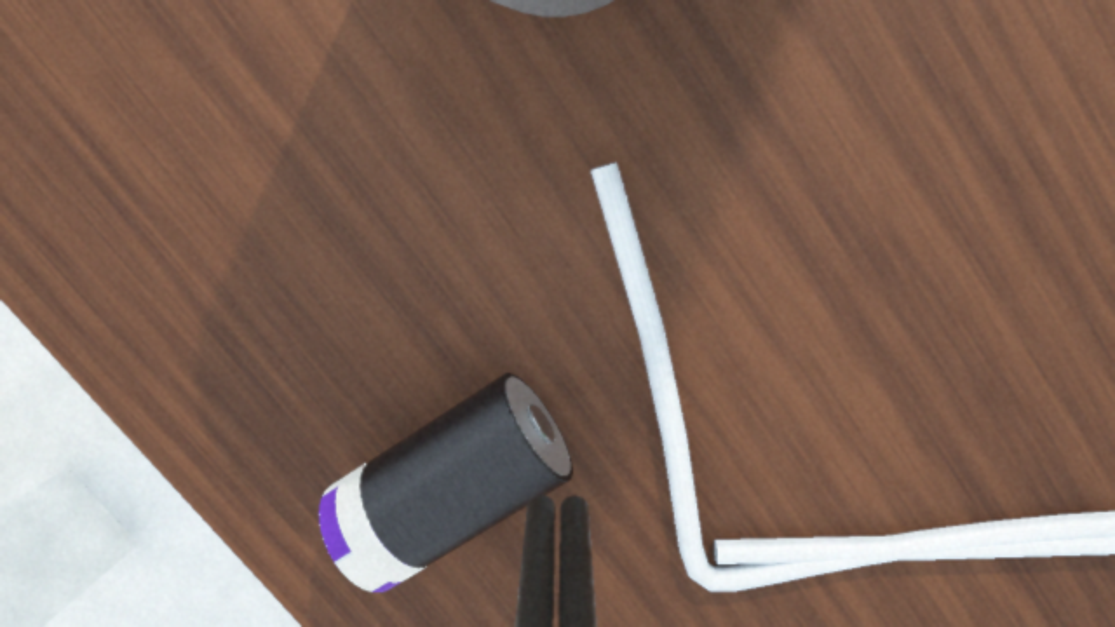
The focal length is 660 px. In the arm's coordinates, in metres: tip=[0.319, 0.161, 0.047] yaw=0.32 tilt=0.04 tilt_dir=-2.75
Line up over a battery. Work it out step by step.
Battery: at (443, 485)
Going straight down, the gripper lands at: (569, 406)
Gap right in the picture ~ -0.029 m
Gap up in the picture ~ -0.009 m
Picture right, in the arm's axes = (cos(yaw), sin(yaw)) = (cos(0.32), sin(0.32)) = (0.949, 0.315)
Picture up, in the arm's axes = (-sin(yaw), cos(yaw)) = (-0.315, 0.949)
Move = gap right * picture right + gap up * picture up = -0.029 * (0.949, 0.315) + (-0.009) * (-0.315, 0.949) = (-0.025, -0.018) m
Target = tip + move = (0.319, 0.161) + (-0.025, -0.018) = (0.294, 0.143) m
Length of the move = sqrt((-0.025)**2 + (-0.018)**2) = 0.031 m
Already lined up (within 0.02 m)? 0.031 >= 0.02, so no
